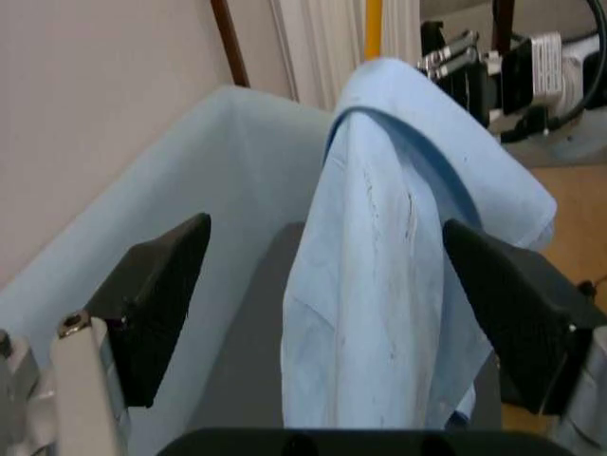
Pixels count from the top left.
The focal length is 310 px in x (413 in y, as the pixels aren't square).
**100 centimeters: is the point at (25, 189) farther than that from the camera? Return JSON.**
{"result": false}

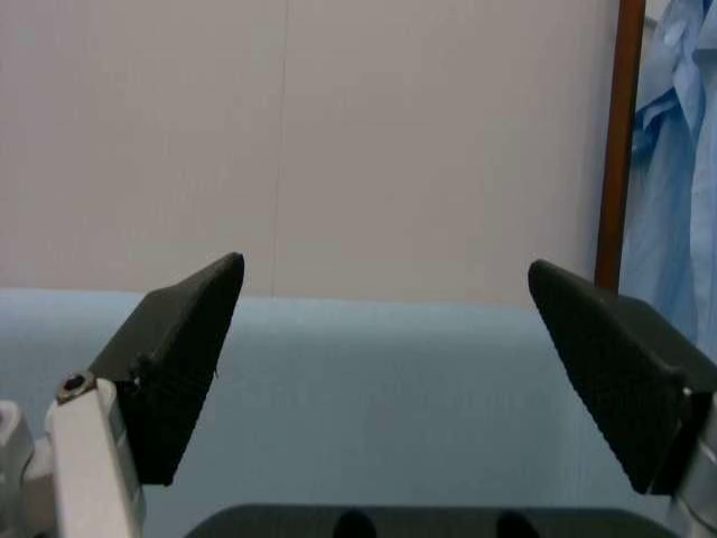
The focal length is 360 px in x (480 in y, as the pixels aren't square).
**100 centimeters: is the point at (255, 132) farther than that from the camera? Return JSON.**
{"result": false}

